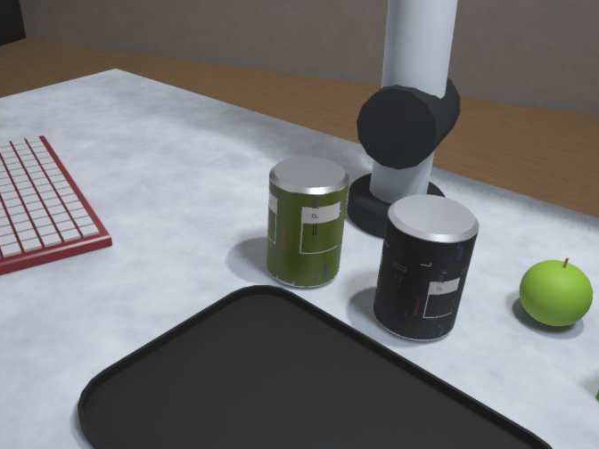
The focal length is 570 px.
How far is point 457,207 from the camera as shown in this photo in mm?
487

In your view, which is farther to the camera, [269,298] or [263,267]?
[263,267]

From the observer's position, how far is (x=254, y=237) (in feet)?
2.07

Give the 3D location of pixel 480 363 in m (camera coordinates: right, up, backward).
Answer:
(0.152, -0.116, -0.485)

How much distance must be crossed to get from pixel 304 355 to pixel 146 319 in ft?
0.48

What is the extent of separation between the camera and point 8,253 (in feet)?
1.81

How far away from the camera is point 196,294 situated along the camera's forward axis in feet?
1.78

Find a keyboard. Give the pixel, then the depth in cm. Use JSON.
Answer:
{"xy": [19, 207], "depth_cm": 62.7}

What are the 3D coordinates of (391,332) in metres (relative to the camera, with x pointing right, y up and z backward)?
(0.082, -0.096, -0.511)

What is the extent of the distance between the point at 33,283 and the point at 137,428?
0.21 meters

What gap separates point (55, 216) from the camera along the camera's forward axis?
0.62 metres

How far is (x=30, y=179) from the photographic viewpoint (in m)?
0.69

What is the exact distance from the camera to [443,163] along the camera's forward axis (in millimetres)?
2869

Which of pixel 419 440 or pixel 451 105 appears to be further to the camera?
pixel 451 105

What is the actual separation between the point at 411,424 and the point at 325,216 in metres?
0.19

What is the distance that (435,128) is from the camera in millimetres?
566

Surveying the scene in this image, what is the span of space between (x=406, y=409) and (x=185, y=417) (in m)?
0.16

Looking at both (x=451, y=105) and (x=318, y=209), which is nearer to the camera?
(x=318, y=209)

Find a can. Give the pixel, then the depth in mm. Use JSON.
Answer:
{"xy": [423, 265], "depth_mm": 459}
